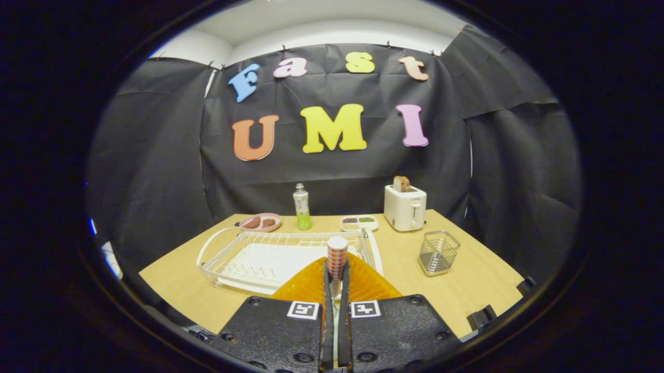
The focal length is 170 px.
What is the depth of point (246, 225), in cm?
64.9
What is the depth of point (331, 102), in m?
0.818
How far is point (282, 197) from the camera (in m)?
0.909
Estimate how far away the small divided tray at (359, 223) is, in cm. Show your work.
Physical span ≈ 16.4 cm
Edge pixels: (340, 223), (378, 223)
Apparent span = 378 - 340 = 38 px
Depth = focal length × physical span / apparent span = 170 × 16.4 / 38 = 73.4 cm
